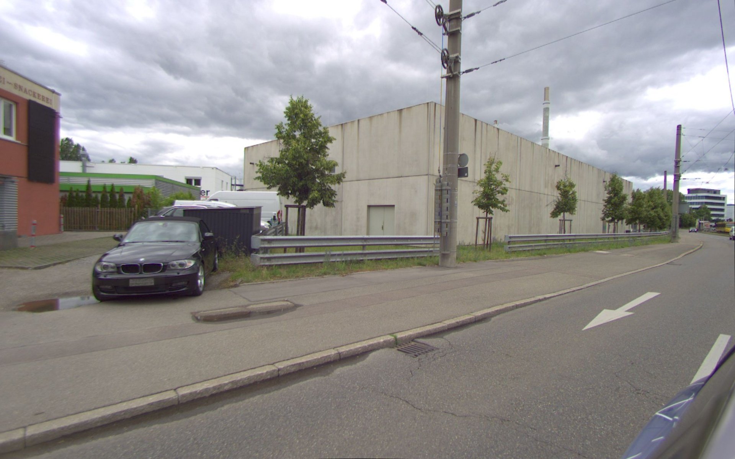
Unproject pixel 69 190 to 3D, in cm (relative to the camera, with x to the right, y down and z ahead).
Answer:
(-1704, -194, 2205)

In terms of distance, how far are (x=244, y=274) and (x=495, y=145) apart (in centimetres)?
2019

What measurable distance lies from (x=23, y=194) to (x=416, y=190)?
18085 millimetres

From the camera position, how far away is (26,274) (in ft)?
27.5

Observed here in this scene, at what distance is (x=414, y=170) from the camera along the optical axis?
20403 millimetres

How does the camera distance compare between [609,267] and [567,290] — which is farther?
[609,267]

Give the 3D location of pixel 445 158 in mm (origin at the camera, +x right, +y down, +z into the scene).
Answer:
(2602, -2030, 12010)

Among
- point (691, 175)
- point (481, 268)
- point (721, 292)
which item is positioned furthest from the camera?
point (691, 175)

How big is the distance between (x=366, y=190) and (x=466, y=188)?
5868mm

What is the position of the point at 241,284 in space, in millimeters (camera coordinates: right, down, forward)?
(-2580, 1211, 8093)

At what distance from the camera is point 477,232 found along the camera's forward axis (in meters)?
23.1

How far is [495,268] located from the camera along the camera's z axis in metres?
11.6

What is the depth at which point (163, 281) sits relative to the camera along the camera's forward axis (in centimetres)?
636

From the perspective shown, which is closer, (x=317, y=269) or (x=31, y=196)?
(x=317, y=269)

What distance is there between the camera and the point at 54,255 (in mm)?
10983

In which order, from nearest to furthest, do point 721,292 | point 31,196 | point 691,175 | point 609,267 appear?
point 721,292 → point 609,267 → point 31,196 → point 691,175

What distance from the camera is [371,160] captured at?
22652mm

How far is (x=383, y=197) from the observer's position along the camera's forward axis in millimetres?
21993

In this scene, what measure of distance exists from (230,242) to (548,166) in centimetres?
2802

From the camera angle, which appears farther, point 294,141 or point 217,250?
point 294,141

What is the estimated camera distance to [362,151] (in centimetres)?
2321

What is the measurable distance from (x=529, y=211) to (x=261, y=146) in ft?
71.8

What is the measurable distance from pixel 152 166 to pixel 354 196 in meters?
35.1
